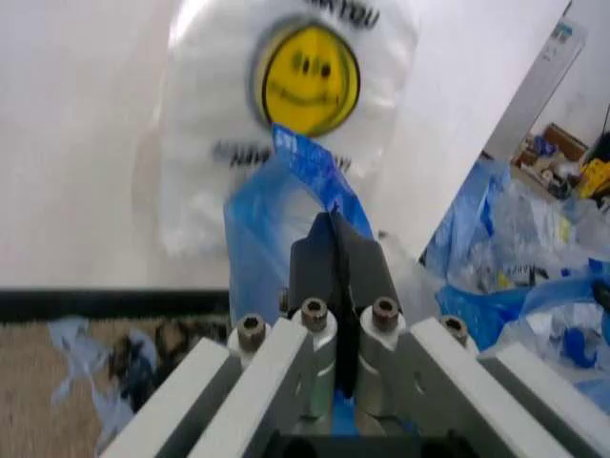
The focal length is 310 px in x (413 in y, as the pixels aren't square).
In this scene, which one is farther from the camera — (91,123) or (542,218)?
(542,218)

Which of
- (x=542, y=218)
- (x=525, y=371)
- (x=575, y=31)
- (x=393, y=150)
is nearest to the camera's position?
(x=525, y=371)

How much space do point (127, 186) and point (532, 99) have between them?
11.606 ft

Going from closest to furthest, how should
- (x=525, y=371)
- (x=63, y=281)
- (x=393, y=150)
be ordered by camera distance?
1. (x=525, y=371)
2. (x=63, y=281)
3. (x=393, y=150)

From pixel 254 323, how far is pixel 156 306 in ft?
1.682

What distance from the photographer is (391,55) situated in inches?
17.22

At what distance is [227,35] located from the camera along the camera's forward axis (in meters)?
0.310

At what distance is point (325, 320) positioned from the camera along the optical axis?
8.7 cm

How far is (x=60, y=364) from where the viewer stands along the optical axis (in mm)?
441

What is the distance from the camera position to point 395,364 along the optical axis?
0.080m

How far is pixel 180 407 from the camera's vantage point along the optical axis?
0.061m

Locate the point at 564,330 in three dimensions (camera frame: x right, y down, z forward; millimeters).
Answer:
(678, 200, 794)

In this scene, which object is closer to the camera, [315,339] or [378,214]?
[315,339]

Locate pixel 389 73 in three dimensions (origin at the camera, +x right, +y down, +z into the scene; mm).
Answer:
(125, -168, 449)

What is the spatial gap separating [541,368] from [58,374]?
0.559 meters

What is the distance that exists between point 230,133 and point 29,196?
10.22 inches

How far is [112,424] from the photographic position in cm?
41.5

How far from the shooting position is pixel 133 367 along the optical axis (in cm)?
46.1

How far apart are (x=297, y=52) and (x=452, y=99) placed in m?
0.353

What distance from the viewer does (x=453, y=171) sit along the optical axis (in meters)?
0.689

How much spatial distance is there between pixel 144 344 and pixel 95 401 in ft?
0.271

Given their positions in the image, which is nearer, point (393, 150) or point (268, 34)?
point (268, 34)

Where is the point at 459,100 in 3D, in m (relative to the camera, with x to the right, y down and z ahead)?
(0.298, -0.181, 0.585)
